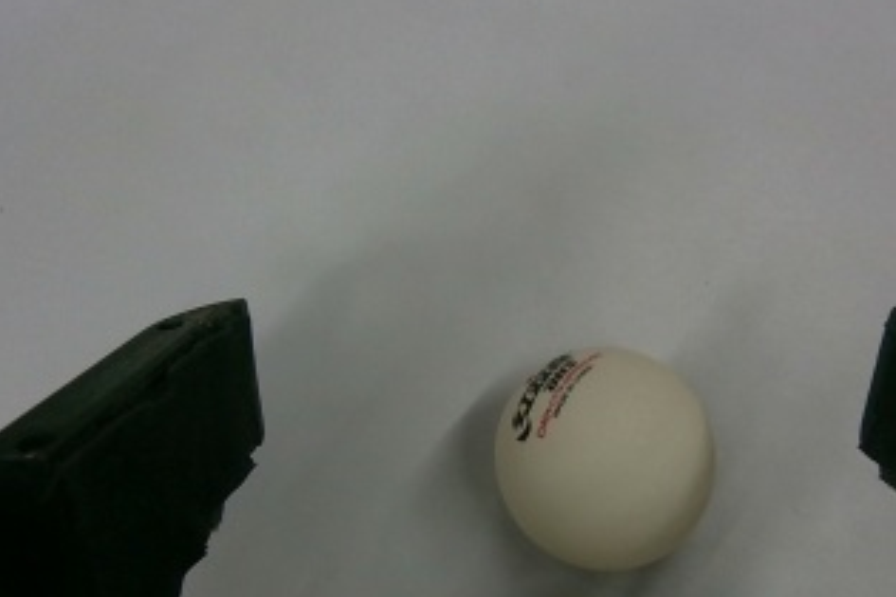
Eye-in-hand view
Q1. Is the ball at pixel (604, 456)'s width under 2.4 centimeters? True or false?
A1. false

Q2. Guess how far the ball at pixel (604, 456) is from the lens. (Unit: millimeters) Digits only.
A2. 99

